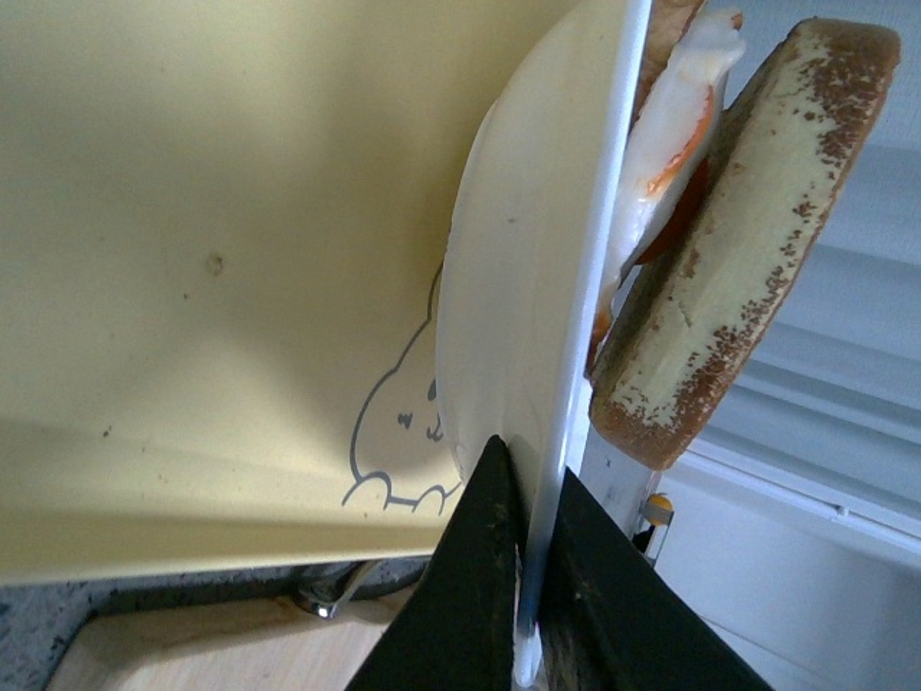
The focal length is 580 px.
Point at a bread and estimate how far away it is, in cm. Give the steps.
Location: (701, 305)
Endpoints: (701, 211), (801, 265)
Size in the image = sqrt((801 - 701)^2 + (265 - 211)^2) = 114 px
Physical size ≈ 2.0 cm
Depth = focal length * physical size / size in the image = 580 * 2.0 / 114 = 10.2 cm
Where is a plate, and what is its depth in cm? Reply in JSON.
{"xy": [536, 195], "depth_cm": 8.9}
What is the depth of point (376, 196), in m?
0.13
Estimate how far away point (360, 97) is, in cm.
11.5
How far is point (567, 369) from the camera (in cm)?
7.4
